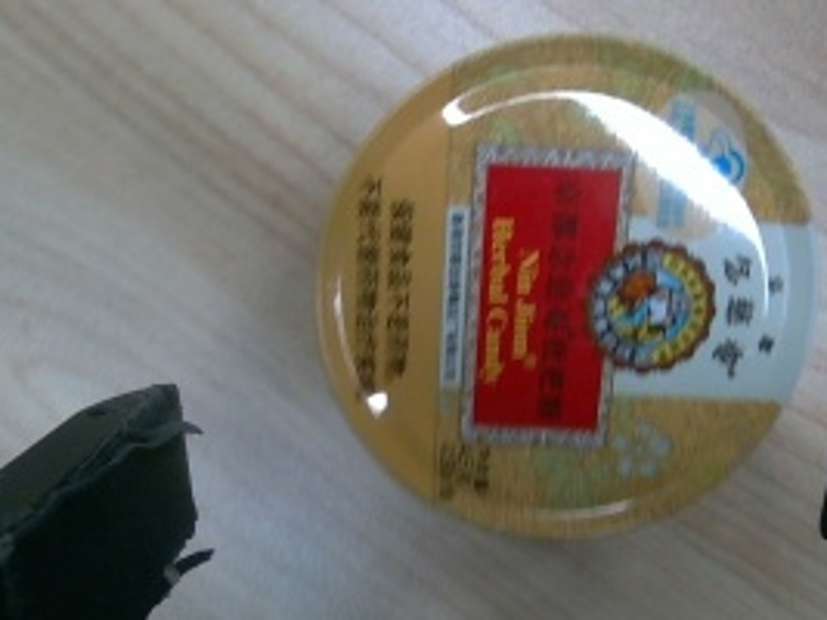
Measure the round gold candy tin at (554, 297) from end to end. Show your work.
Physical span ≈ 6.7 cm
Edge pixels: (387, 465), (744, 108)
Apparent span = sqrt((744 - 387)^2 + (465 - 108)^2) = 505 px
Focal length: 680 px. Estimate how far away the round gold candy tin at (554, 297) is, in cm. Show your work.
Distance from the camera = focal length * physical span / apparent span = 680 * 6.7 / 505 = 9.0 cm
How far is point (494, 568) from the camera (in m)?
0.125
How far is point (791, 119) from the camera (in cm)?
10.8
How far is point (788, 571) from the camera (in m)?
0.125
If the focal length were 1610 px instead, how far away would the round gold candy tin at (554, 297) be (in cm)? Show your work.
Distance from the camera = focal length * physical span / apparent span = 1610 * 6.7 / 505 = 21.4 cm
